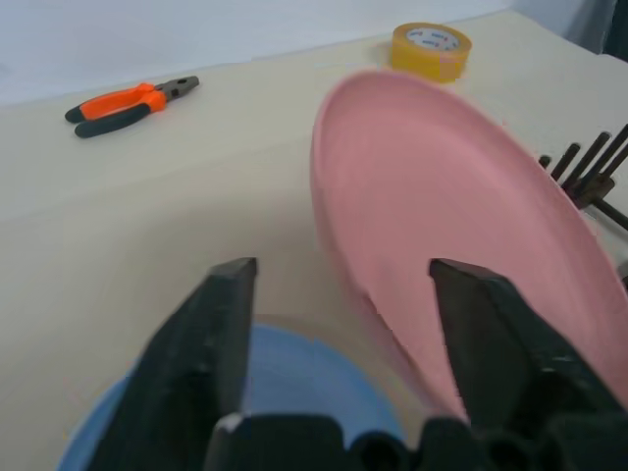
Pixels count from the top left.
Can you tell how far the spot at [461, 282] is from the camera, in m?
It's 0.090 metres away.
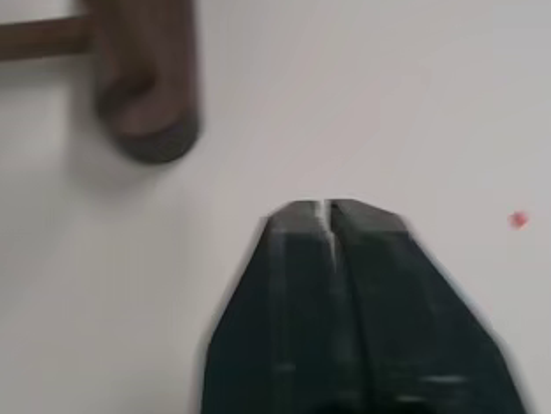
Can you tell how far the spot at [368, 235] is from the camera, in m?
It's 0.085 metres away.
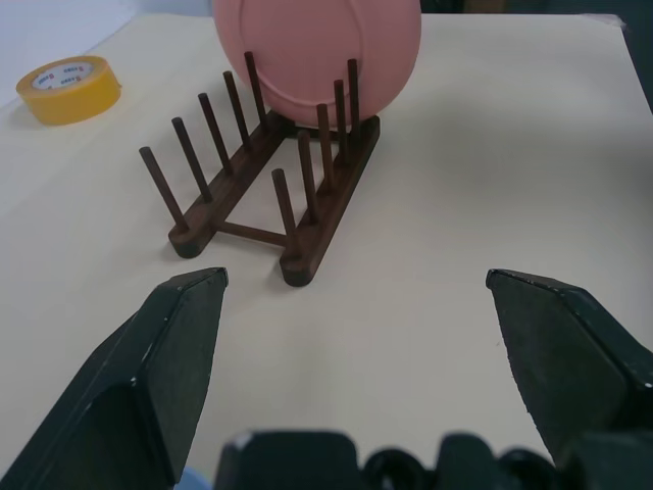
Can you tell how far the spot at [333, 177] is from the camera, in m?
It's 0.299 metres away.
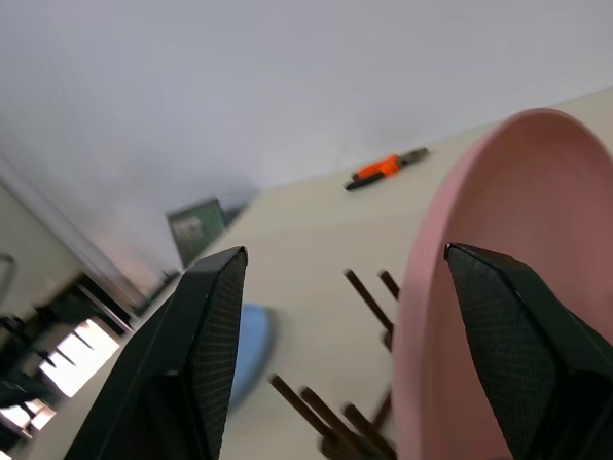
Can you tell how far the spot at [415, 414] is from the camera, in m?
It's 0.099 metres away.
